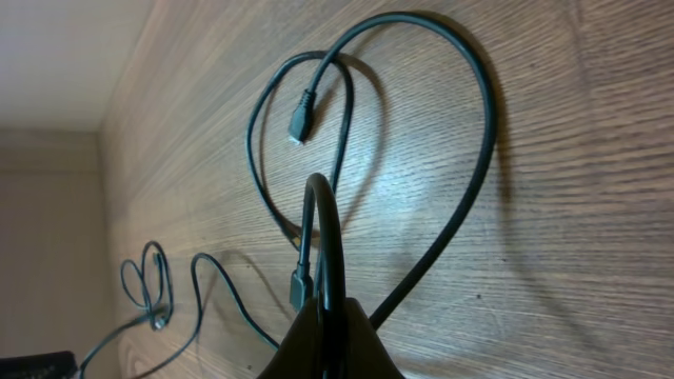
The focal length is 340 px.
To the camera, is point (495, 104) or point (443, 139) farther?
point (443, 139)

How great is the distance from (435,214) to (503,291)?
0.050 m

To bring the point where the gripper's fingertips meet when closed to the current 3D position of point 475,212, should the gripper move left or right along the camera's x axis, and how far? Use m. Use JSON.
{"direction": "right", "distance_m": 0.071}

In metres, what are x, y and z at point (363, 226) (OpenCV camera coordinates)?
(0.020, 0.025, 0.227)

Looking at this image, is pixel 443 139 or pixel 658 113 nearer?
pixel 658 113

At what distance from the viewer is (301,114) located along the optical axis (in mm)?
253

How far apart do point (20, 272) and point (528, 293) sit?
107.7 cm

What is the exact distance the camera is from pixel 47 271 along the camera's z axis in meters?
0.841

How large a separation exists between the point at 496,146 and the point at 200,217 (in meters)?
0.368

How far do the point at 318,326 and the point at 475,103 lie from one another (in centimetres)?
13.9

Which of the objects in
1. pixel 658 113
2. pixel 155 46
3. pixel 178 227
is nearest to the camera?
pixel 658 113

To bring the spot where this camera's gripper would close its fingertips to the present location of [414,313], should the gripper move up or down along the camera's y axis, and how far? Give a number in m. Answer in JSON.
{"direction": "down", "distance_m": 0.039}

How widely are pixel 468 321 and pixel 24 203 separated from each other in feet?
3.481

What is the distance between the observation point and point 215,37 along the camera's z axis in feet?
1.225

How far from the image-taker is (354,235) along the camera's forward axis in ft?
0.766

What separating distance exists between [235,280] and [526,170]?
30.8 cm

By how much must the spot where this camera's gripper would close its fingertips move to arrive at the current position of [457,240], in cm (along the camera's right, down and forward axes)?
(6.5, -0.8, 8.3)

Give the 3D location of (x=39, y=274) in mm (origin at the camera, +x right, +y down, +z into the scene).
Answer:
(-723, 211, 831)

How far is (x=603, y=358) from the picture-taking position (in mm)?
135

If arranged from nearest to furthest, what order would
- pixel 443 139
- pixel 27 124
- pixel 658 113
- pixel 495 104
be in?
pixel 658 113, pixel 495 104, pixel 443 139, pixel 27 124

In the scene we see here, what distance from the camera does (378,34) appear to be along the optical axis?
20.9cm

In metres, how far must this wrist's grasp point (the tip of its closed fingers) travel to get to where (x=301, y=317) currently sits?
0.019

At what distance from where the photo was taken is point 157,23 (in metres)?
0.515

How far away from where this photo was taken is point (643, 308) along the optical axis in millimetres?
125

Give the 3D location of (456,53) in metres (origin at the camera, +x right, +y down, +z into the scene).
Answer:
(0.063, -0.069, 0.173)

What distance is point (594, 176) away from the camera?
0.134m

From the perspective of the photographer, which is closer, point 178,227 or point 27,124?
point 178,227
